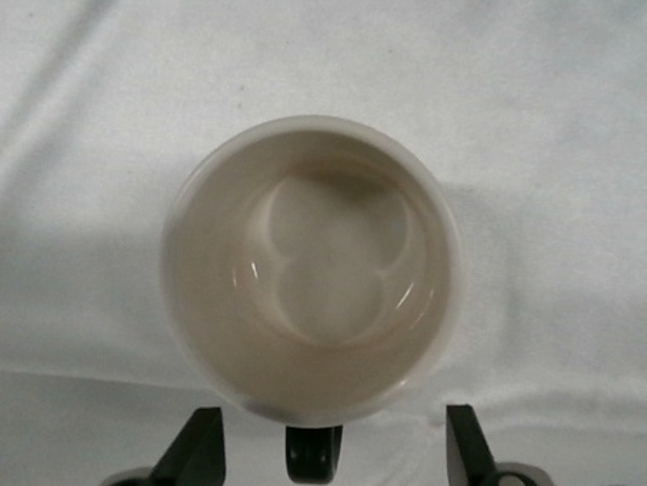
- Please compare point 163,159 and point 316,416 and say which is nearer to the camera.
- point 316,416
- Given 10 centimeters, is point 66,476 nearer the camera than that? Answer yes or no.
- no
- What's the range from the camera to point 310,147?
- about 23.1 centimeters
- Give me the range from the camera to point 239,179.
- about 22.2 centimeters
- distance from camera to point 280,207?
- about 24.8 centimeters
- Can you measure point 163,159 to point 239,179?
- about 6.1 centimeters
